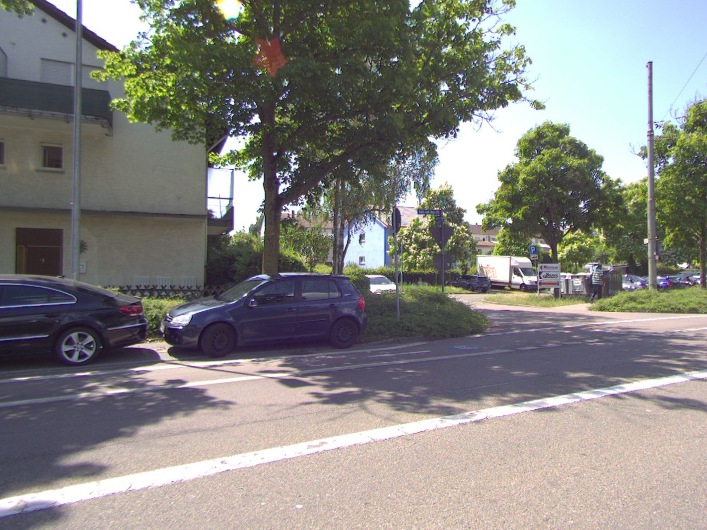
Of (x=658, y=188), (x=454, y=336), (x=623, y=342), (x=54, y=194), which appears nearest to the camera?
(x=623, y=342)

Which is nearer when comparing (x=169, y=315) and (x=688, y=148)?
(x=169, y=315)

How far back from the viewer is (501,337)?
10.8 m

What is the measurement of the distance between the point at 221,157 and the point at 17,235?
7.25 metres

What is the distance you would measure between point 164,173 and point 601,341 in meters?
15.0

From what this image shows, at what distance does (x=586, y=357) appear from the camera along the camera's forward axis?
25.7 ft

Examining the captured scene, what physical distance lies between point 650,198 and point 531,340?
18.1 m

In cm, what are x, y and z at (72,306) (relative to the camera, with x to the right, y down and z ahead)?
(-456, 64, 813)

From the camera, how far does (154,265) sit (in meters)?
17.6

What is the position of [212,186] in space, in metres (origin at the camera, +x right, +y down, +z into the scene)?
(-5.52, -2.96, 19.36)

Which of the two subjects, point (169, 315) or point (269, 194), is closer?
point (169, 315)

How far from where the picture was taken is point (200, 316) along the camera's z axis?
29.2ft

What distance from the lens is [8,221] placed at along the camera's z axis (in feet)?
52.8

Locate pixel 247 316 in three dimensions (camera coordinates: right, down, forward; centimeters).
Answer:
(-198, 93, 925)

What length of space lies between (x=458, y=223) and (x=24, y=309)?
37650 mm

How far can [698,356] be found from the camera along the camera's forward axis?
306 inches

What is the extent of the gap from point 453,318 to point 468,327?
0.62m

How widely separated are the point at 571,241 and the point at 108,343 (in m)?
55.1

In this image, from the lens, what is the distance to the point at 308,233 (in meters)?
25.0

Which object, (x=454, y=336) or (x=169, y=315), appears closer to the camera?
(x=169, y=315)

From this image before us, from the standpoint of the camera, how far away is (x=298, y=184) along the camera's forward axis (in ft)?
42.1

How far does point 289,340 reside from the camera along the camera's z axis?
34.2 feet

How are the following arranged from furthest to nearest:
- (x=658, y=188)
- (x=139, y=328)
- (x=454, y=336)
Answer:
(x=658, y=188) → (x=454, y=336) → (x=139, y=328)
